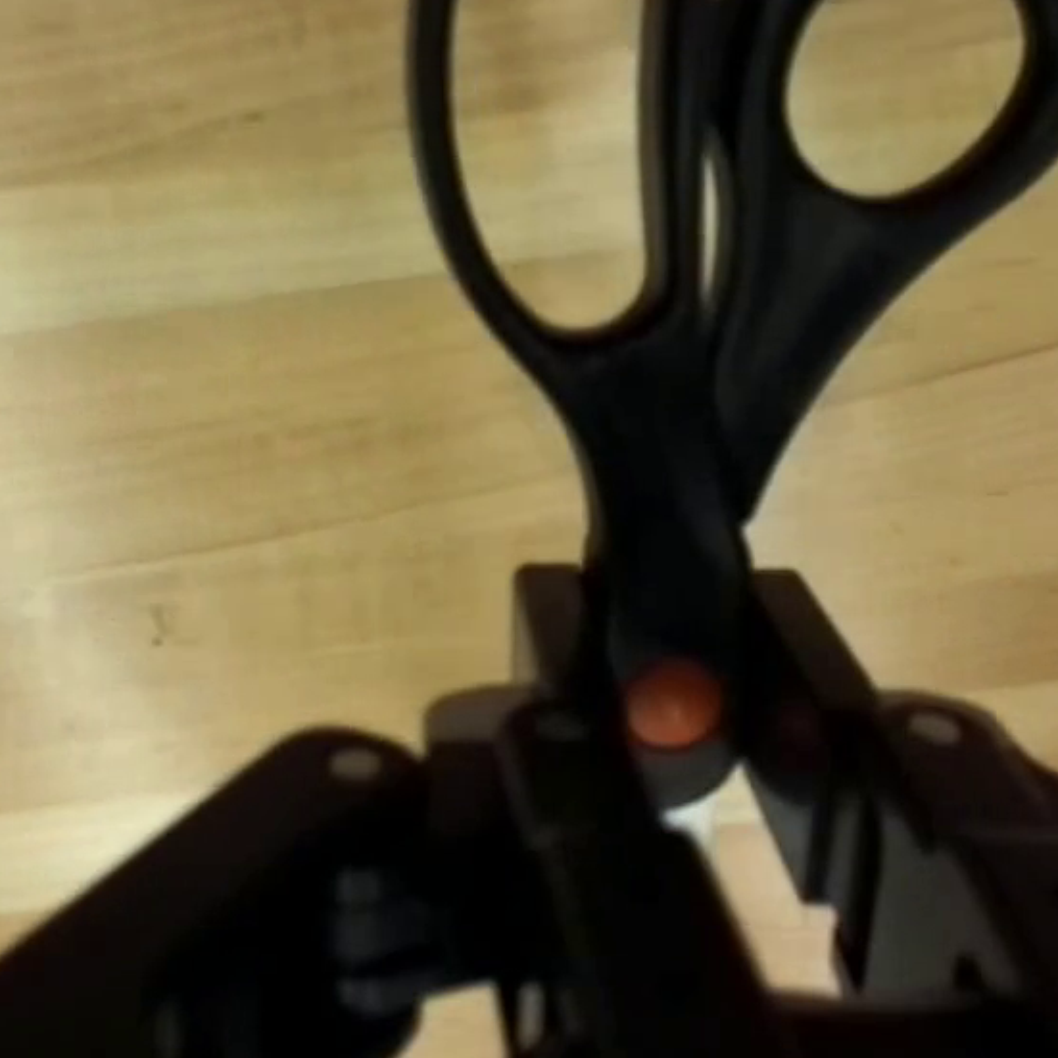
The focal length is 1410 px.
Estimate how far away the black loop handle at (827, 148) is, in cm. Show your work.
Physical size: about 3.3 cm
Endpoints: (717, 53), (945, 249)
Apparent size = sqrt((945 - 717)^2 + (249 - 53)^2) = 301 px
Depth = focal length * physical size / apparent size = 1410 * 3.3 / 301 = 15.5 cm
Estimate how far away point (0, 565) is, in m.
0.287
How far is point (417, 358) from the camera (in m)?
0.272
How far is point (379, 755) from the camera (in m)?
0.120
